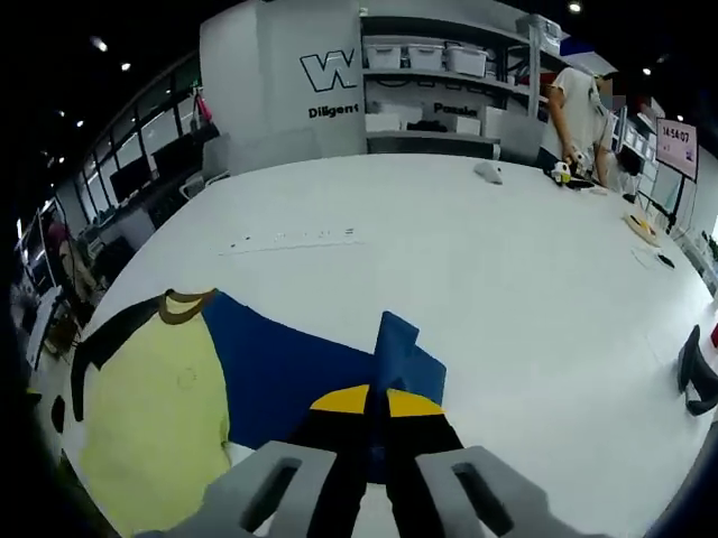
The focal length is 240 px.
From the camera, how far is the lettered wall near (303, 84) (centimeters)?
169.9
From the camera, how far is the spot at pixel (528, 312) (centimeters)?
24.9
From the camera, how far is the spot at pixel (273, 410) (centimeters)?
17.9
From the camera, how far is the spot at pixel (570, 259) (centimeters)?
32.0
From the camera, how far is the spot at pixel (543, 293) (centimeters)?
27.0
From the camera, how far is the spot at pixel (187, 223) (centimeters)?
53.2
